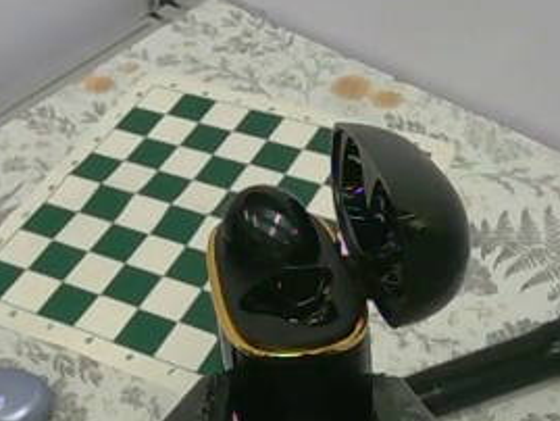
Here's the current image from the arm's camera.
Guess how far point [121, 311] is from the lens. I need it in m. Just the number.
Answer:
0.714
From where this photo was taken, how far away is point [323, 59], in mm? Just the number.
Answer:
940
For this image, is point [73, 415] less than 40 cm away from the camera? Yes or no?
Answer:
no
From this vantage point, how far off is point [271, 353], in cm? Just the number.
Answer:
13.0
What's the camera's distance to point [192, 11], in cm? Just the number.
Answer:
102.6
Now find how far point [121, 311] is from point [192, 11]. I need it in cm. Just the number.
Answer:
43.4
